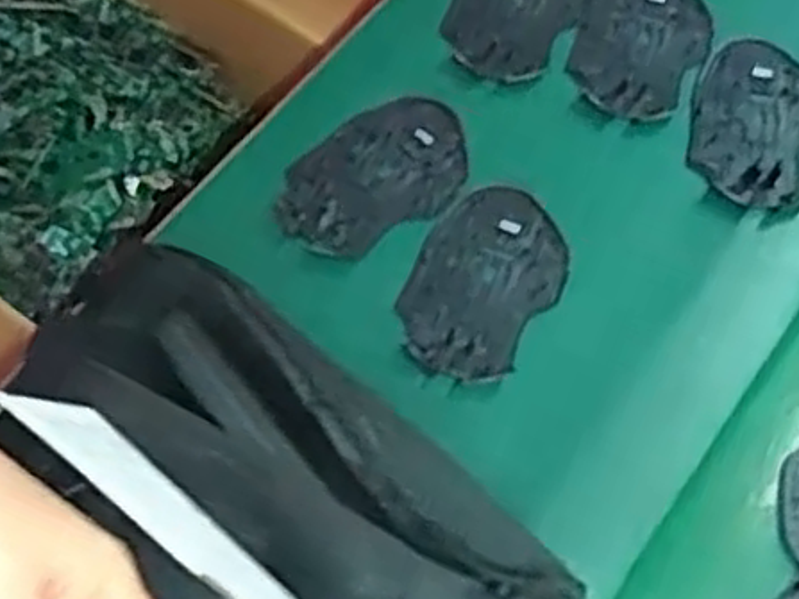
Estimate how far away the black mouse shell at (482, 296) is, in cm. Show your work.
Edge pixels: (537, 201), (421, 370)
Physical size ≈ 11.0 cm
Size in pixels = √((537 − 421)² + (370 − 201)²) = 205 px
Focal length ≈ 1150 px
Distance = focal length × physical size / size in pixels = 1150 × 11.0 / 205 = 61.7 cm
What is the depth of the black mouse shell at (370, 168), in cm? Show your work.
Edge pixels: (278, 227), (462, 126)
Physical size ≈ 11.9 cm
Size in pixels = √((462 − 278)² + (227 − 126)²) = 210 px
Distance = focal length × physical size / size in pixels = 1150 × 11.9 / 210 = 65.2 cm
